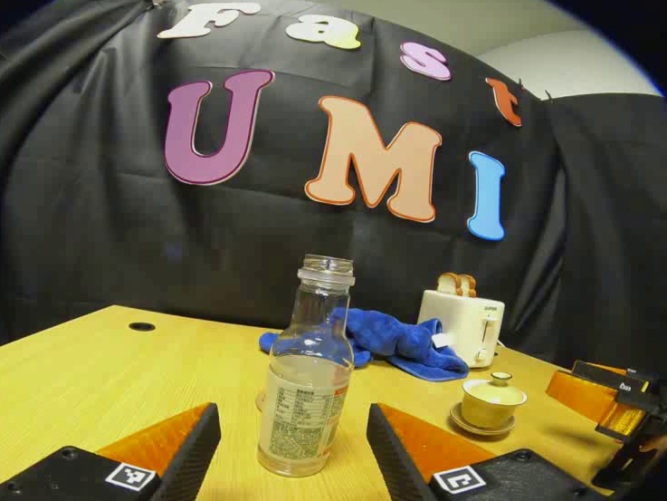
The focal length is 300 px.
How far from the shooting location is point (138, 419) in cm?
17.7

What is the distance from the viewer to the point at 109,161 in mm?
487

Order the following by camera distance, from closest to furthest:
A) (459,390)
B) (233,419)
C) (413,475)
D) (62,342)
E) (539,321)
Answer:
(413,475) → (233,419) → (62,342) → (459,390) → (539,321)

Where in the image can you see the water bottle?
(306, 378)

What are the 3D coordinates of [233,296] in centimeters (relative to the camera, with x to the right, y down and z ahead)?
(-21.7, 11.2, 59.7)

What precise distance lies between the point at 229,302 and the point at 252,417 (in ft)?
1.28

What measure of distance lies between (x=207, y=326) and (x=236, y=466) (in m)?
0.43

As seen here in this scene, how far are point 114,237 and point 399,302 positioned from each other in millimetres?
706

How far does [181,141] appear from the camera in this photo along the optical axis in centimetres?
53.5

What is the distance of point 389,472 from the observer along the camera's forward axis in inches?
3.44

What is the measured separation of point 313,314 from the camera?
0.571 feet

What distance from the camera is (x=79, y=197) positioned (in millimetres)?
461

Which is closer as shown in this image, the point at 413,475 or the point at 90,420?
the point at 413,475

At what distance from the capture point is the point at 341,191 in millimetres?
631

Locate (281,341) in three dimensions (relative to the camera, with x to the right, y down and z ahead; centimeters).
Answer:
(-3.2, 6.5, 17.2)

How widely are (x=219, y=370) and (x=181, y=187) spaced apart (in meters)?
0.45

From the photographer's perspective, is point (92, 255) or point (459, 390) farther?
point (92, 255)

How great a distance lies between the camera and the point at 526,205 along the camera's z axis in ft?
2.74
